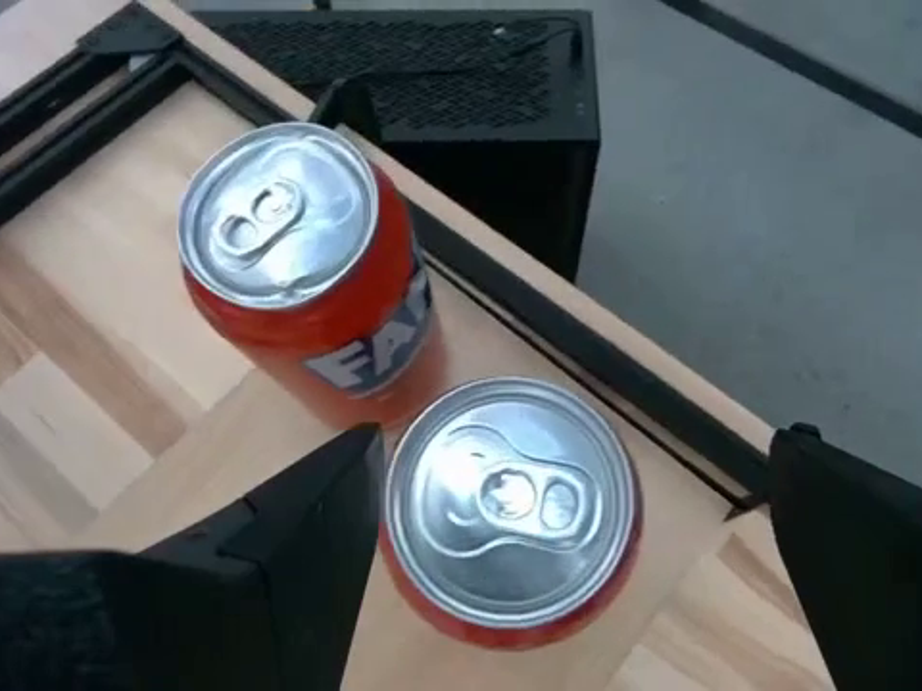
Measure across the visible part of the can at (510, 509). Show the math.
Physical size: about 5.9 cm
Opposite edges: (510, 379), (510, 647)
Size in the image = 647 - 379 = 268 px
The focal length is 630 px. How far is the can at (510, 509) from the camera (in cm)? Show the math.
Distance = focal length * physical size / size in the image = 630 * 5.9 / 268 = 13.9 cm
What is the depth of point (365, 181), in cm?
16.4
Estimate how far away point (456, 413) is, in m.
0.145
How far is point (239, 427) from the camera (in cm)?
26.5
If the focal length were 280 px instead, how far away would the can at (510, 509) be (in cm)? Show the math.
Distance = focal length * physical size / size in the image = 280 * 5.9 / 268 = 6.2 cm
